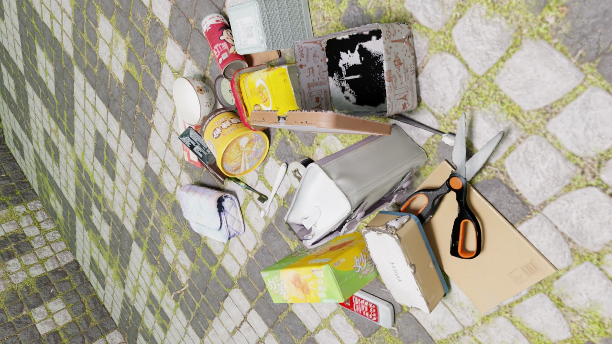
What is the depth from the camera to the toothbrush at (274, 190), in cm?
97.3
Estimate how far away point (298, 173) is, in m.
0.85
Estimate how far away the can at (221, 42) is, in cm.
86.8
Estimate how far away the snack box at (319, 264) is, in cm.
81.4
